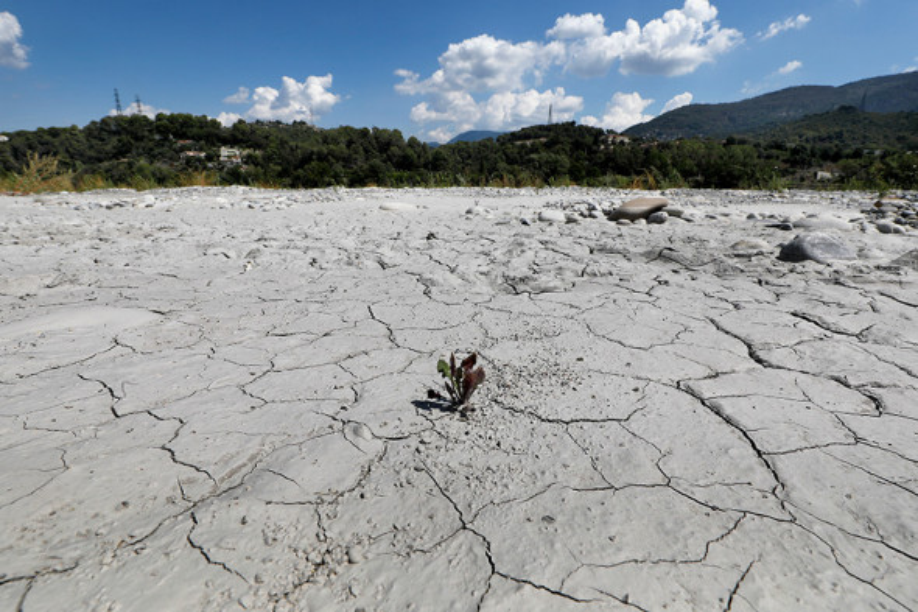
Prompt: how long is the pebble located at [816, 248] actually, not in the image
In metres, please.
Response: 0.25 m

